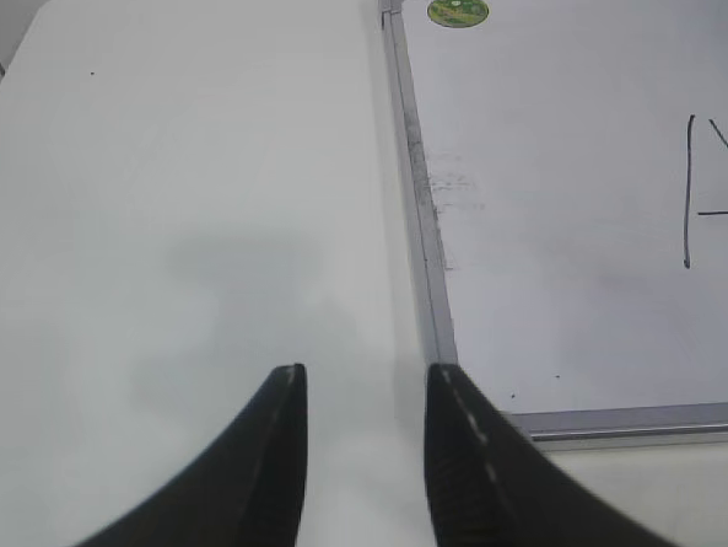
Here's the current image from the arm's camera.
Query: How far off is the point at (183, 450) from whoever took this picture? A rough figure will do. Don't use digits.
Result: Thirty-two centimetres.
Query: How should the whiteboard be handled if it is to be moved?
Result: It should be gripped by its frame, so that the writing on its face is not smudged.
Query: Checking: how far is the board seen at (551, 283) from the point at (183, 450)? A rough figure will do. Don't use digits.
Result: Twenty-three centimetres.
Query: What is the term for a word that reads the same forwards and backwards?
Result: A palindrome
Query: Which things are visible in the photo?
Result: A framed whiteboard with dark marks and a green sticker lies on a pale surface, with two dark gripper fingers at the lower edge.
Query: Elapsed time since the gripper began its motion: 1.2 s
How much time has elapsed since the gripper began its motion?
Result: 1.2 s
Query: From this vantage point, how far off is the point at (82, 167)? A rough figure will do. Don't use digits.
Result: Forty-five centimetres.
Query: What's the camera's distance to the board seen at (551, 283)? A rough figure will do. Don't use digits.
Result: Thirty-seven centimetres.
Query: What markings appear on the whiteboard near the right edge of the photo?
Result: Dark, thin drawn lines
